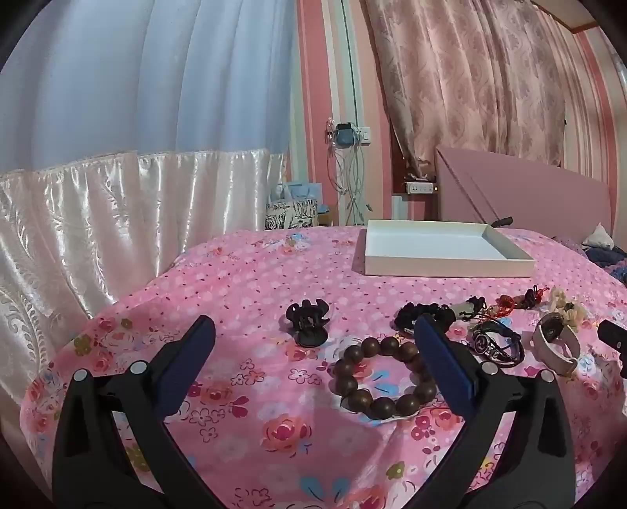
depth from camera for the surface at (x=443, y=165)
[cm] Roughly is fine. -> 102 centimeters from the camera.
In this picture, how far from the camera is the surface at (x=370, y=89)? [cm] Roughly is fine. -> It's roughly 101 centimeters from the lens.
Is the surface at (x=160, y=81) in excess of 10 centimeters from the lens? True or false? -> True
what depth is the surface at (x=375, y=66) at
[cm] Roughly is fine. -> Approximately 96 centimeters.
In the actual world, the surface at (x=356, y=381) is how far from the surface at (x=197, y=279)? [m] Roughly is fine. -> About 0.30 meters.
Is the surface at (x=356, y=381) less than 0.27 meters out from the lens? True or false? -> True
